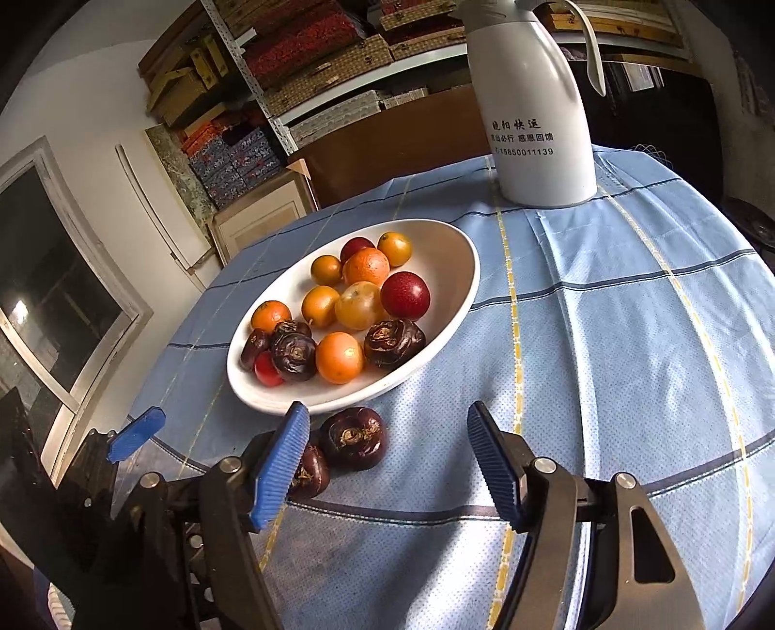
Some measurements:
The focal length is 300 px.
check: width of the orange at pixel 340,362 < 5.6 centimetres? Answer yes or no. yes
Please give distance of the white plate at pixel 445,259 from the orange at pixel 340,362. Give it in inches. about 5.6 inches
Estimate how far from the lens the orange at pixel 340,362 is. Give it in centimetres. about 20.3 centimetres
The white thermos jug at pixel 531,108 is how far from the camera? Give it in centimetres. about 22.4 centimetres
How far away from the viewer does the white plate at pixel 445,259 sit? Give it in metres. about 0.274 metres
